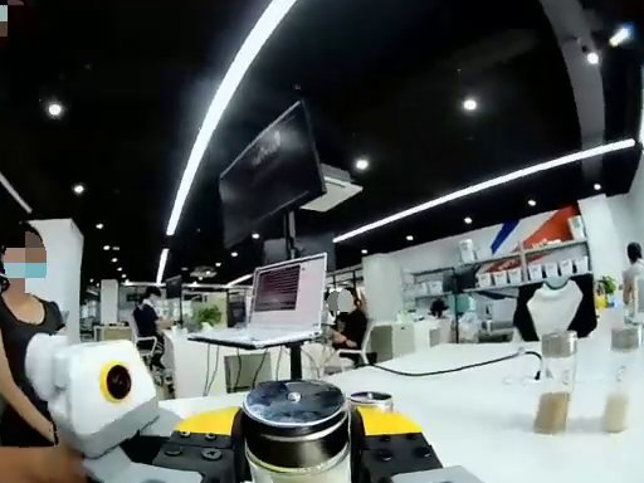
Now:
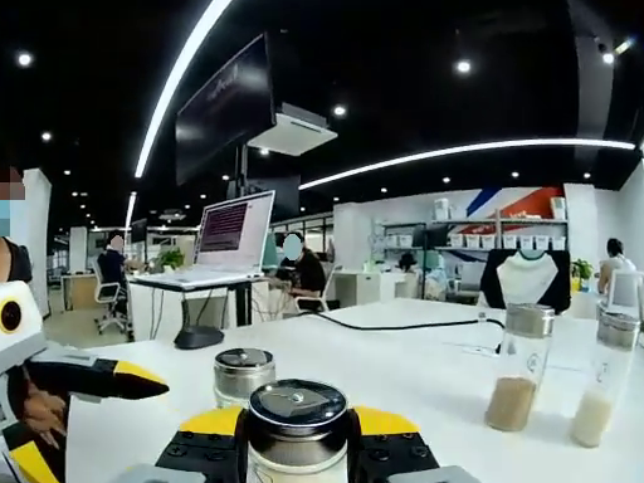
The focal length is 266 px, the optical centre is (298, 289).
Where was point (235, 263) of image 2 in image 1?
[292, 322]
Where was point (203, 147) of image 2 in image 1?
[252, 211]
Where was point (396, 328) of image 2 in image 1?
[447, 371]
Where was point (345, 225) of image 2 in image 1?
[375, 277]
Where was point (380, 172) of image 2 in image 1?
[405, 221]
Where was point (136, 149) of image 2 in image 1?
[168, 206]
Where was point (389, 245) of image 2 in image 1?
[419, 293]
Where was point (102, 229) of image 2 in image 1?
[133, 284]
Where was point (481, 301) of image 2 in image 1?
[515, 337]
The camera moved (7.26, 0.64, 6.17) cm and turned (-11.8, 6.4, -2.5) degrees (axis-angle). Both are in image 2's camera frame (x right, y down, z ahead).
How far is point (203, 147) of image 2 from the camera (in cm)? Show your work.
Match in image 1: (252, 211)
Lens distortion: too large to triangulate
Estimated depth ≈ 76.1 cm
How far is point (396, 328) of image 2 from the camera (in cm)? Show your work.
Match in image 1: (447, 371)
Lens distortion: too large to triangulate
Estimated depth ≈ 56.9 cm
